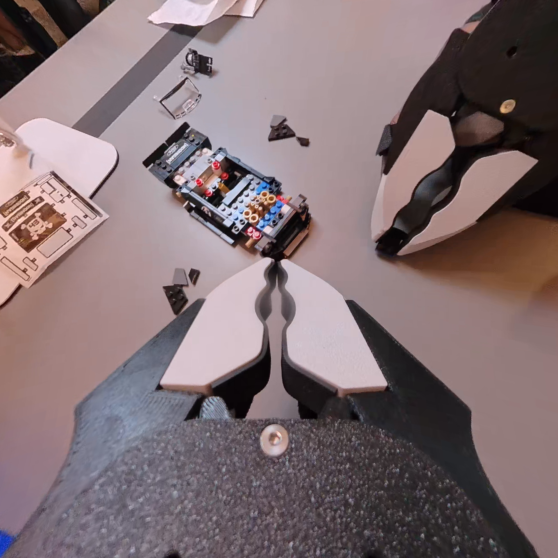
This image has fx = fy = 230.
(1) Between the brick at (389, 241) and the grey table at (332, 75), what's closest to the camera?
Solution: the brick
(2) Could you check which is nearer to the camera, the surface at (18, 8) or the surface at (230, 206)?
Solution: the surface at (230, 206)
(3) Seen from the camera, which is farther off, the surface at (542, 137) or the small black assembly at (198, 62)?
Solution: the small black assembly at (198, 62)
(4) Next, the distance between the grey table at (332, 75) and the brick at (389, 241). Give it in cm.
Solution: roughly 23.0 cm
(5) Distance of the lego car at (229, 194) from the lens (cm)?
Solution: roughly 21.4 cm
